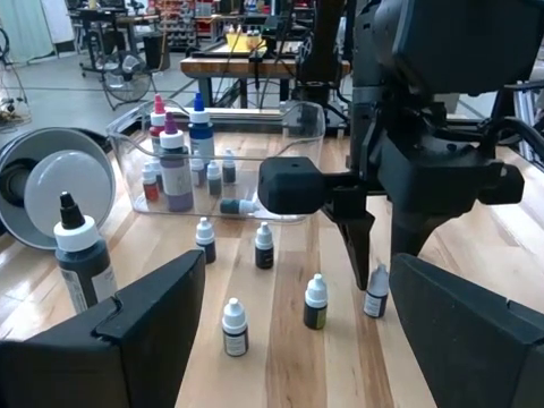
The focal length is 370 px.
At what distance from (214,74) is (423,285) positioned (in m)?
1.96

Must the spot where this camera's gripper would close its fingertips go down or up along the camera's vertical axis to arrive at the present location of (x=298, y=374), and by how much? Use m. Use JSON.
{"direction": "down", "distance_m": 0.102}

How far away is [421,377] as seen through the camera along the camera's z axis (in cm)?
25.7

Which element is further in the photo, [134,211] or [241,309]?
[134,211]

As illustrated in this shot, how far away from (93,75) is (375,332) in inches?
231.16

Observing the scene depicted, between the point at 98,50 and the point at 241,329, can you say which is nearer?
the point at 241,329

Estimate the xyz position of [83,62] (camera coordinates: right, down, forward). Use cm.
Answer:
(-264.4, -197.7, 511.4)

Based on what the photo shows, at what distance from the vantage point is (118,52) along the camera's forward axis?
15.127 feet

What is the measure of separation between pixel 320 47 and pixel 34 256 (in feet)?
1.68

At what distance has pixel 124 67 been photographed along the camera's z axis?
463.3 centimetres

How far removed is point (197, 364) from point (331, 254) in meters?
0.18

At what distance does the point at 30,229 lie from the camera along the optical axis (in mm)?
365

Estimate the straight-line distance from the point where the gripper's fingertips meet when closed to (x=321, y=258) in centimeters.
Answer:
27.6

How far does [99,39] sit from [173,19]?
1.01 meters

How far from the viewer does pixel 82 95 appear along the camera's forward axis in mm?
4514

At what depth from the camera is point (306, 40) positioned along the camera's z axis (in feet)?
2.09

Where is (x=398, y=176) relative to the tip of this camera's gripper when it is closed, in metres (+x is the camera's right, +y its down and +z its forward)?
(0.061, -0.036, 0.098)

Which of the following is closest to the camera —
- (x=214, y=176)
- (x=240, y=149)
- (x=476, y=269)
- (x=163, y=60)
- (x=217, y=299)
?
(x=217, y=299)

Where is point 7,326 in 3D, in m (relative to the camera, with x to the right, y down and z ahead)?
(-0.218, 0.101, 0.298)

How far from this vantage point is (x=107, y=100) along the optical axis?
14.358ft

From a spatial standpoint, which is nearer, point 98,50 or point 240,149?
point 240,149

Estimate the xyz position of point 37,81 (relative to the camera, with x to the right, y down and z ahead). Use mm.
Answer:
(-3098, -1628, 4821)

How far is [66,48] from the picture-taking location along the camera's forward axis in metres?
5.05

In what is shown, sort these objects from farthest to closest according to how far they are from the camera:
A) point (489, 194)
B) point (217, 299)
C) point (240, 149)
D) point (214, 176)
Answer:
point (240, 149) → point (214, 176) → point (217, 299) → point (489, 194)

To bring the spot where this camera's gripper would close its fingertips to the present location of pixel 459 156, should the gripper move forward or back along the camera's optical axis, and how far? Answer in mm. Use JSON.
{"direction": "forward", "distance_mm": 90}

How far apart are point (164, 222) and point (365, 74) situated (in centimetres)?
29.6

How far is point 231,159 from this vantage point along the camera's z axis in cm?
40.1
